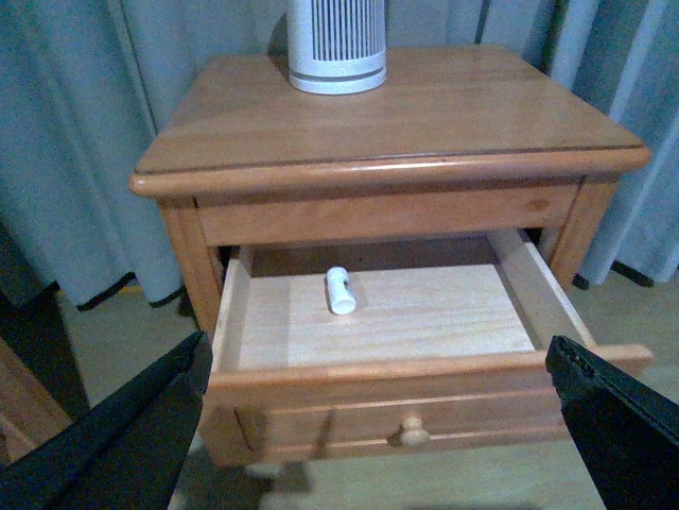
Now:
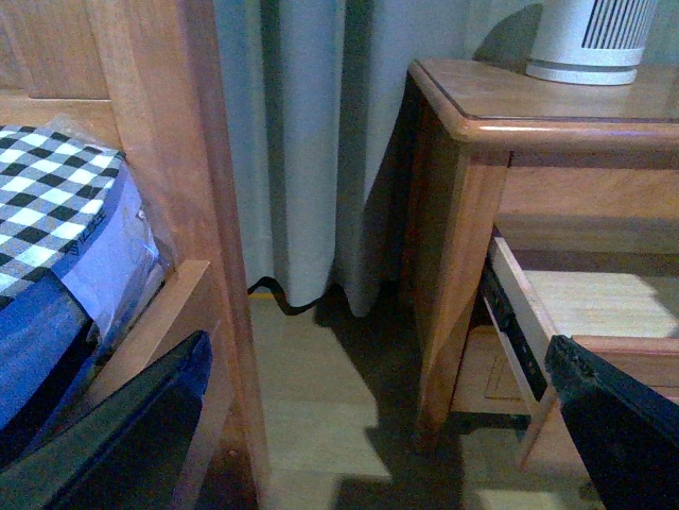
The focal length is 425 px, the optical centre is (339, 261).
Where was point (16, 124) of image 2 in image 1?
out of view
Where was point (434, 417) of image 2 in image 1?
hidden
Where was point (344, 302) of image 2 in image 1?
hidden
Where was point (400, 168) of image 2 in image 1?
hidden
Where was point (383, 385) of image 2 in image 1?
hidden
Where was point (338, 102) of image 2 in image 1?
hidden
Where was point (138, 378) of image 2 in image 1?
on the gripper
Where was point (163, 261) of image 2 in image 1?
hidden
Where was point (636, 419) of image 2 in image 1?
on the gripper
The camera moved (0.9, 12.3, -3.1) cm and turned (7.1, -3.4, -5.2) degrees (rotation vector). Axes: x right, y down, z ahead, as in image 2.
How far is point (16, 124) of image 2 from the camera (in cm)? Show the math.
Same point in image 1: out of view, so can't triangulate
Estimated depth ≈ 30.0 cm
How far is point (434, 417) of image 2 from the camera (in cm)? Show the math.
Same point in image 1: hidden, so can't triangulate
Estimated depth ≈ 58.5 cm
